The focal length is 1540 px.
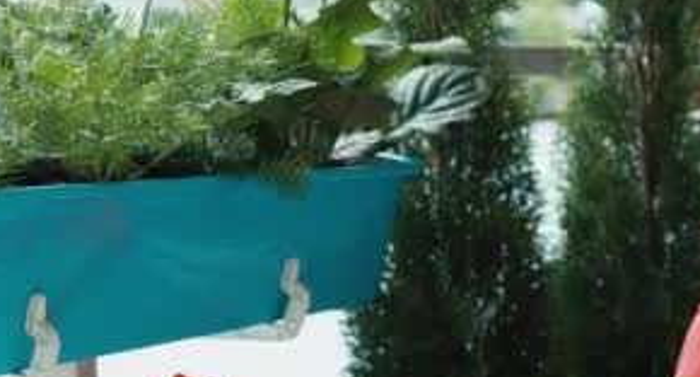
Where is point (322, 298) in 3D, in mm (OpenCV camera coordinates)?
(-29, 116, 1628)

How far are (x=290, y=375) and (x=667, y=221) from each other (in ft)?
1.98

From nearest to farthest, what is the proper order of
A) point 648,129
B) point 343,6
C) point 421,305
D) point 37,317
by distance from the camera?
point 37,317
point 343,6
point 421,305
point 648,129

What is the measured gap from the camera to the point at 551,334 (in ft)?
6.69

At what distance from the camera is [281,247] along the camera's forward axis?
5.10ft

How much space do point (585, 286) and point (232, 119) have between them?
951 millimetres

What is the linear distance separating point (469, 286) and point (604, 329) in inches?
13.7

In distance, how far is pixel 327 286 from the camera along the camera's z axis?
5.36ft

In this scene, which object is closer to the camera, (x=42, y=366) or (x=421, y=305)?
(x=42, y=366)

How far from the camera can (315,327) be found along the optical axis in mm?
2125

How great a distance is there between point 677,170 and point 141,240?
1.10 m

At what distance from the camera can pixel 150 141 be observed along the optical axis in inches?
52.4

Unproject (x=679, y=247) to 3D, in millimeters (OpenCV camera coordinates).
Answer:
(475, 86, 2243)

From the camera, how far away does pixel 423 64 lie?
1.96 m

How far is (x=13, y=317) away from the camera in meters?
1.28

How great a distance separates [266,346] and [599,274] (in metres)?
0.52

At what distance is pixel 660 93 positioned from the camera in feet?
7.44

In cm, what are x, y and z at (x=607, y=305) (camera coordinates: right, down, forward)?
(37, 17, 223)

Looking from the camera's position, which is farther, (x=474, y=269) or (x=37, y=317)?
(x=474, y=269)

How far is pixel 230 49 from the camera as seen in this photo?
4.70 ft

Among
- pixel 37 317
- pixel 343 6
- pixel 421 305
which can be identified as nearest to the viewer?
pixel 37 317

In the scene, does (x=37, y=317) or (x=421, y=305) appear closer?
(x=37, y=317)

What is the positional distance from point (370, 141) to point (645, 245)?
0.70 m
